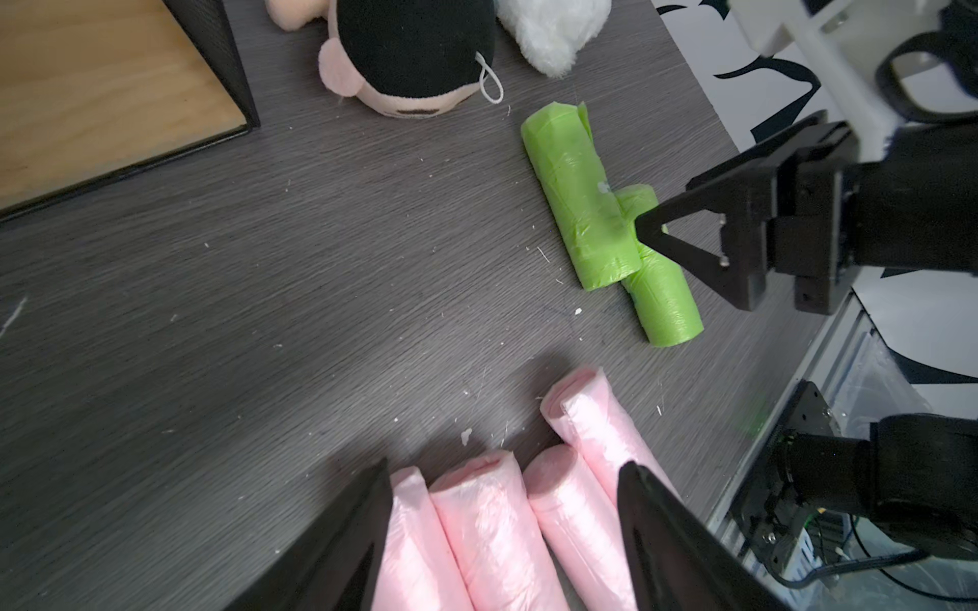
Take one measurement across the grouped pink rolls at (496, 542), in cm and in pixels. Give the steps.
Real span ≈ 5.2 cm
Edges: (455, 557), (539, 527)
Span in the image = sqrt((539 - 455)^2 + (557 - 527)^2) = 89 px
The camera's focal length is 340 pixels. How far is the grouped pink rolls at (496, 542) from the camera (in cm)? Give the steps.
Depth = focal length * real span / span in the image = 340 * 5.2 / 89 = 19.9 cm
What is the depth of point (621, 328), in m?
0.321
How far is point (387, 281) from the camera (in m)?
0.243
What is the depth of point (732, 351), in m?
0.375
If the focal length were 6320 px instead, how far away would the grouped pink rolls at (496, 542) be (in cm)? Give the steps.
Depth = focal length * real span / span in the image = 6320 * 5.2 / 89 = 369.3 cm
